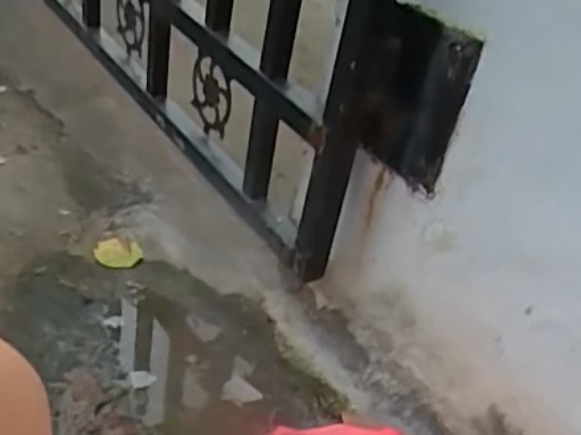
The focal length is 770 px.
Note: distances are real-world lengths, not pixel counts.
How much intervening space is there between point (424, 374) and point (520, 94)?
387 mm

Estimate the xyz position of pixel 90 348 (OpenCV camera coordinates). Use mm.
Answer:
(-276, 181, 1031)

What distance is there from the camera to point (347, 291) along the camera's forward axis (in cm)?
112.3

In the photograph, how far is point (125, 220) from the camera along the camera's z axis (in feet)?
4.253

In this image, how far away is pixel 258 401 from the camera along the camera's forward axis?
1020mm

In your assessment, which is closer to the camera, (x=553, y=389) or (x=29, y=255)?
(x=553, y=389)

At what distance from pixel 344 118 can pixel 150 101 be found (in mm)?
566

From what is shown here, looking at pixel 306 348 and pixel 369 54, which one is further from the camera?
pixel 306 348

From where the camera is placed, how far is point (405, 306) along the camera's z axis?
3.320 feet

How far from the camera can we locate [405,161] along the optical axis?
3.111 feet

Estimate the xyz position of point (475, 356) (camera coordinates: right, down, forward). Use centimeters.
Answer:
(22.1, 16.8, 93.7)

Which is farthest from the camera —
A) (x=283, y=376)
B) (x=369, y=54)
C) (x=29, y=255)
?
(x=29, y=255)

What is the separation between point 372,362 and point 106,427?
0.380 m

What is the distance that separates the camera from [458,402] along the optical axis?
97.6cm

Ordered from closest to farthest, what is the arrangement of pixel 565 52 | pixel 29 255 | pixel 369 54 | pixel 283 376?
pixel 565 52, pixel 369 54, pixel 283 376, pixel 29 255

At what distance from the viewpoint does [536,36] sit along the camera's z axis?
0.788 metres

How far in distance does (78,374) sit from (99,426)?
8.7 cm

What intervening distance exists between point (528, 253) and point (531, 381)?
14.7cm

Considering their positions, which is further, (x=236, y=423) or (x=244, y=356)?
(x=244, y=356)

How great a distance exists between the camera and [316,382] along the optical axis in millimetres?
1057

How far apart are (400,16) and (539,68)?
7.21 inches

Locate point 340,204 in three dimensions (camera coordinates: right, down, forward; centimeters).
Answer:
(6.5, -1.7, 102.8)

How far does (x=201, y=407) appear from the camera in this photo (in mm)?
1005
